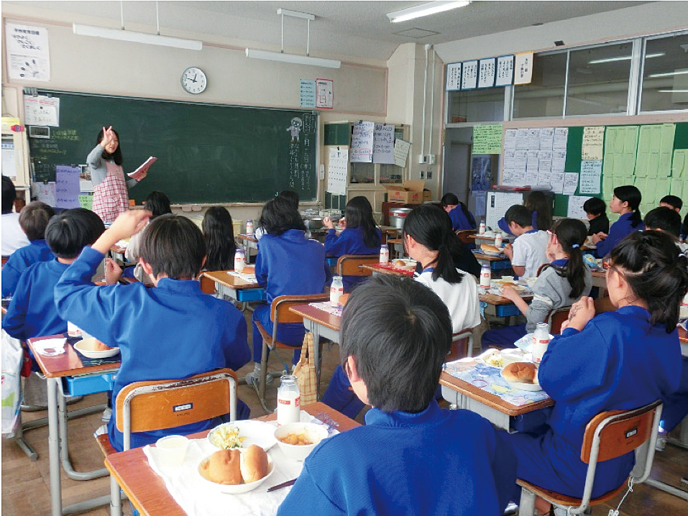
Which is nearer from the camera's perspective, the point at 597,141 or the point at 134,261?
the point at 134,261

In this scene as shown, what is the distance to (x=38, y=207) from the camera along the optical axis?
343 cm

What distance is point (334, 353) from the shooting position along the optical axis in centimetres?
487

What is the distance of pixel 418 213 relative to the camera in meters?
2.82

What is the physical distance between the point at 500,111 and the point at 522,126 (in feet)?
1.72

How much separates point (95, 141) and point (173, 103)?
3.44 feet

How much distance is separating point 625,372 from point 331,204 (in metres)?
6.87

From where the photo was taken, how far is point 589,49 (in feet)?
23.6

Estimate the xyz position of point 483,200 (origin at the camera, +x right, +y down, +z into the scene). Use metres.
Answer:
(2.09, -0.87, 8.65)

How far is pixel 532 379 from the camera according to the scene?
216 centimetres

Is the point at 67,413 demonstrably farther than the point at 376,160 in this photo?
No

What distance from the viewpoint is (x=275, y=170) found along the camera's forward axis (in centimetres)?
805

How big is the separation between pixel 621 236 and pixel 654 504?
3353mm

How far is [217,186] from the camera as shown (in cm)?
761

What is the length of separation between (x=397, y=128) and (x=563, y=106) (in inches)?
94.1

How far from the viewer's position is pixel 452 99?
894 centimetres

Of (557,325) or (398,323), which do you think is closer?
(398,323)

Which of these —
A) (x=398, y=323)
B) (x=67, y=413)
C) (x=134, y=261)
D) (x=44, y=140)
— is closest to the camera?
(x=398, y=323)

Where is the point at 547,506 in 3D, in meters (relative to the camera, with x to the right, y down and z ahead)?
(0.76, 0.93, 2.15)

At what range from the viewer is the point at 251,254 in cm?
699

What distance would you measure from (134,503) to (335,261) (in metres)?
4.37

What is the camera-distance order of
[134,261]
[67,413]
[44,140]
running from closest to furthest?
[67,413]
[134,261]
[44,140]

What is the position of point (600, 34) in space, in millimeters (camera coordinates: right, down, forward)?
(3091, -2689, 6959)
